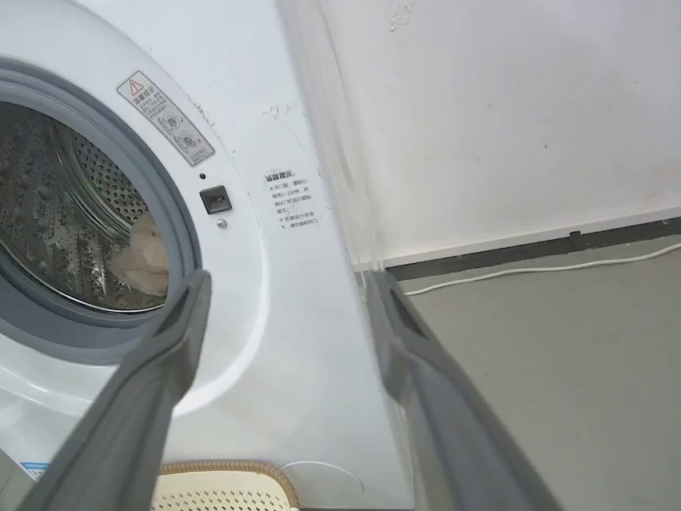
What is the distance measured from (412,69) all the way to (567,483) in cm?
67.7

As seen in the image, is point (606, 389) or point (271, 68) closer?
point (271, 68)

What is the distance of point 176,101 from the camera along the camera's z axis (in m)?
0.277

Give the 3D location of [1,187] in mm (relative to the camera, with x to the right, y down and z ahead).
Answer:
(-446, -91, 449)

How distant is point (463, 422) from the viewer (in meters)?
0.073

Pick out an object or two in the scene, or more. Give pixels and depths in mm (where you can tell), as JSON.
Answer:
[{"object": "basket", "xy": [224, 506], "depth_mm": 504}, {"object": "white cable", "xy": [575, 266]}]

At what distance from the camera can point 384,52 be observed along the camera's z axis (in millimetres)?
719

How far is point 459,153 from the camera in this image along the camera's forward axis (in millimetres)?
814

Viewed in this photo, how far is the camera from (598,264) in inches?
33.89

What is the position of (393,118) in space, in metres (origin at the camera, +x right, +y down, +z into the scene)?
(0.099, -0.264, 0.780)

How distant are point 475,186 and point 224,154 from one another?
0.660 meters

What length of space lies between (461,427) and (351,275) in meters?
0.257

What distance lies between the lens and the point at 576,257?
886 mm

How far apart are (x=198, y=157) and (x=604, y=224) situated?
0.852m

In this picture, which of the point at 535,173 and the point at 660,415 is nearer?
the point at 660,415

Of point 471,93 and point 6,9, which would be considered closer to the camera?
point 6,9

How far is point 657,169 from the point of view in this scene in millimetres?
820

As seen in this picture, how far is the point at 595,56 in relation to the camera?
723 mm
